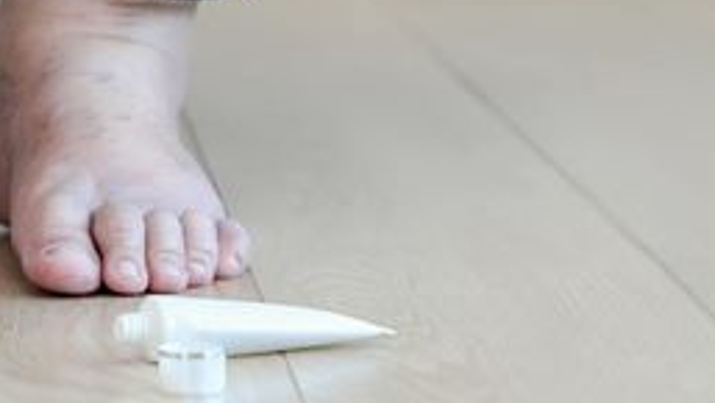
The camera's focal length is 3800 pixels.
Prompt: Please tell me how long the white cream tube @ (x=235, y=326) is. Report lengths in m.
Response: 0.10m.

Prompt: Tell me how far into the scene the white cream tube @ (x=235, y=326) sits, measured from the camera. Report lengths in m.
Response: Close to 1.34m.

